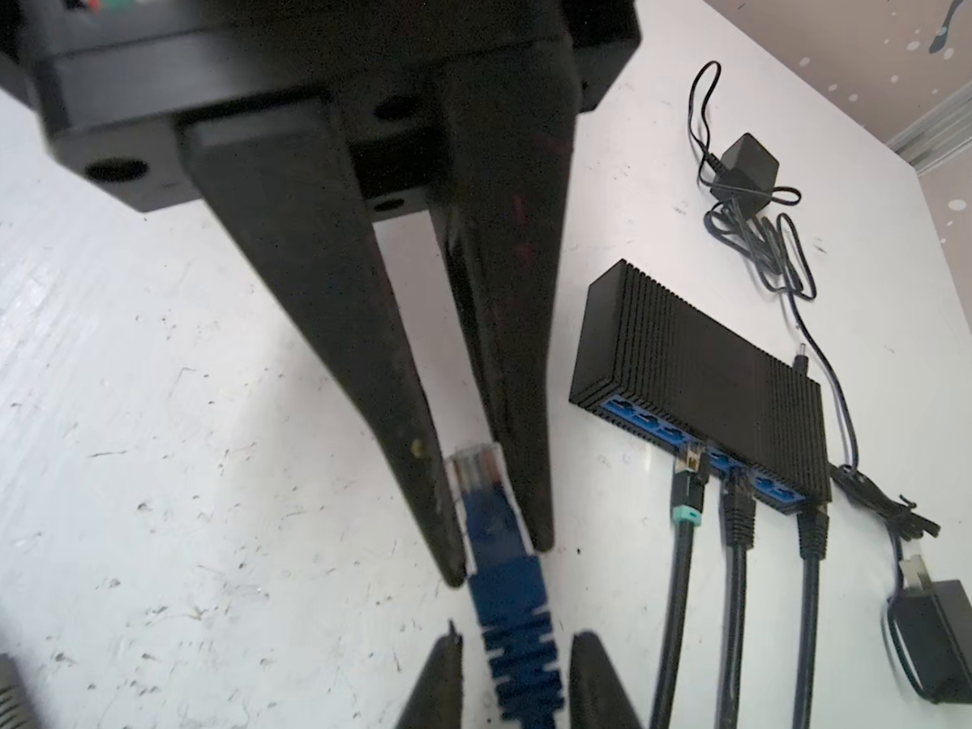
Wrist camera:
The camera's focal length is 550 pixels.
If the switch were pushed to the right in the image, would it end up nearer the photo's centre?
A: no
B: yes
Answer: A
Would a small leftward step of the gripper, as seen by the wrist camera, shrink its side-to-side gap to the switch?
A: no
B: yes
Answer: A
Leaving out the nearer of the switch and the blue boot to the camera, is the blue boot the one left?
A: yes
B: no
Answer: B
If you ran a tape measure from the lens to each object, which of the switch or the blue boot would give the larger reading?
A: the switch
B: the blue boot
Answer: A
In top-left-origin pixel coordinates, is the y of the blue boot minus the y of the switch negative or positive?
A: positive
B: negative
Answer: A
